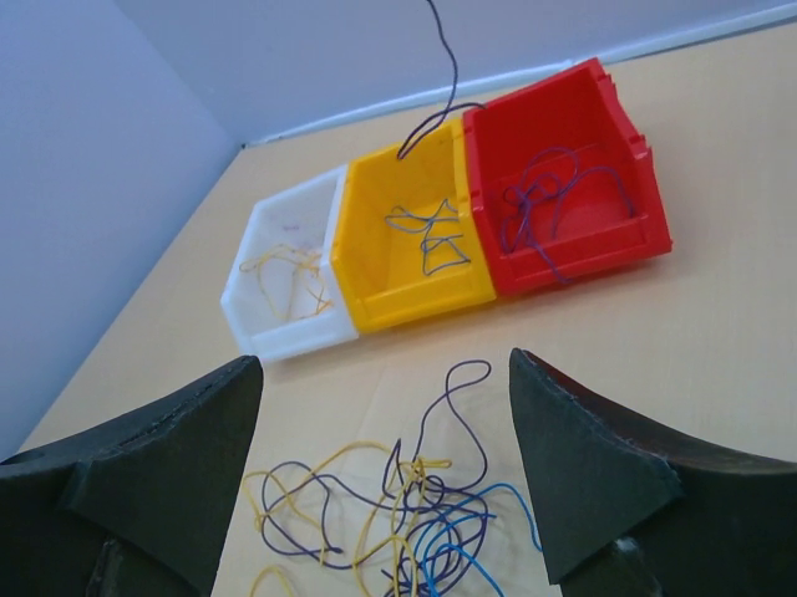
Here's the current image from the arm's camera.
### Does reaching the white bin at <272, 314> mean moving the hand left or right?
left

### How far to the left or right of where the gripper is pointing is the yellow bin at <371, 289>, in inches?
left 0.8 in

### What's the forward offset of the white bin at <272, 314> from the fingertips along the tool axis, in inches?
~8.8 in

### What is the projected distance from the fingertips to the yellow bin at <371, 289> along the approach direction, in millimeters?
~203 mm

